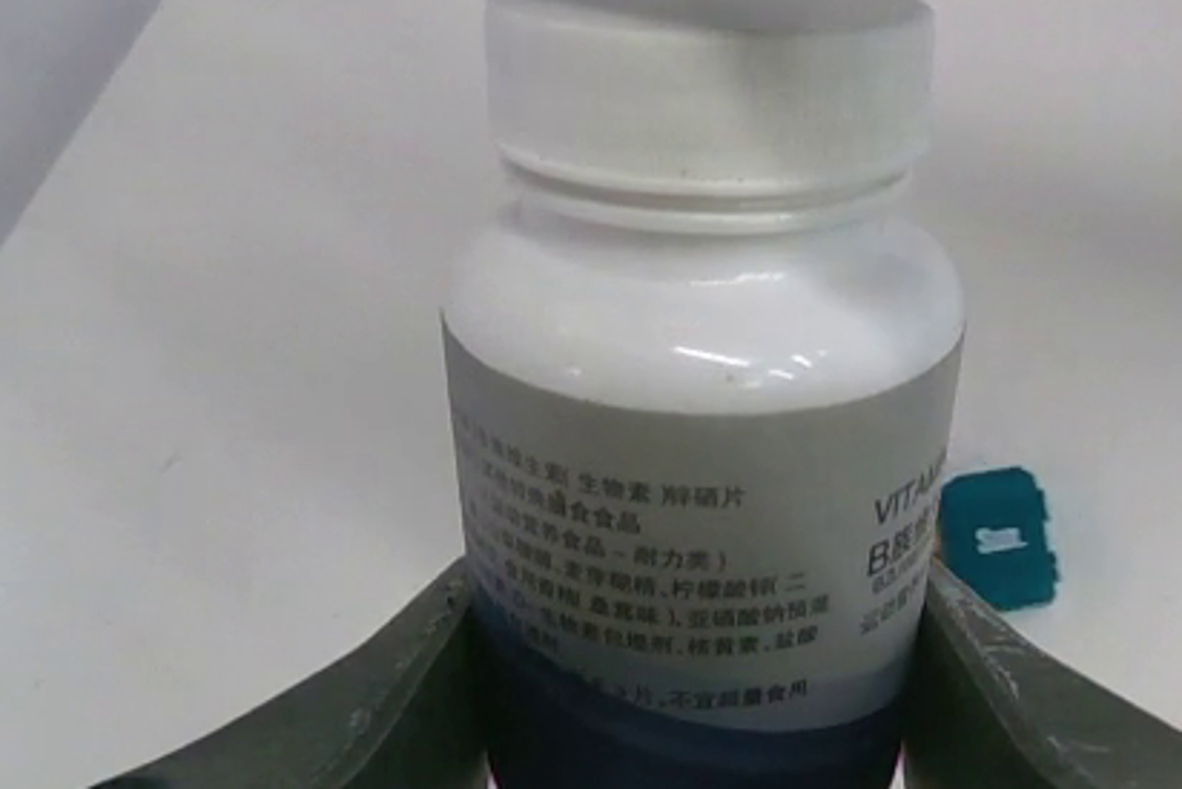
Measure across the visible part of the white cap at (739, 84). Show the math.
Physical size ≈ 3.5 cm
Endpoints: (489, 84), (928, 84)
Apparent size = 928 − 489 = 439 px
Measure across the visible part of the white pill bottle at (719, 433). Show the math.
Physical size ≈ 4.5 cm
Endpoints: (457, 433), (948, 433)
Apparent size = 948 − 457 = 491 px
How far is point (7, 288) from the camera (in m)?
0.529
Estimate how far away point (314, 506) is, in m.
0.432
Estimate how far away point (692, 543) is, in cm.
9.4
